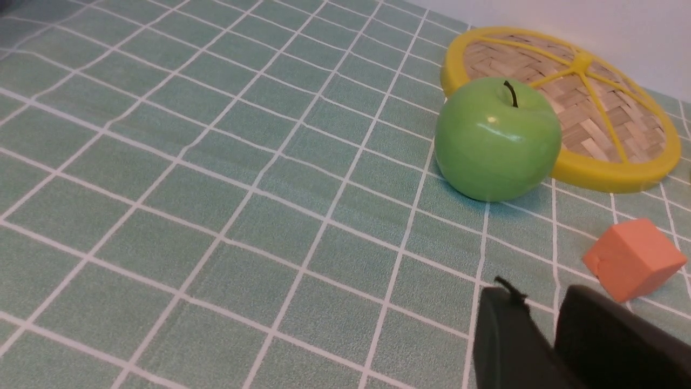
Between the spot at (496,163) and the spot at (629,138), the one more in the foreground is the spot at (496,163).
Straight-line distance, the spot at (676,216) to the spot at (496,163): 19.1 cm.
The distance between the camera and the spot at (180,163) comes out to 28.6 cm.
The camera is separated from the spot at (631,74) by 52.7 cm.
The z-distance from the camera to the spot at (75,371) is 19.5 cm.
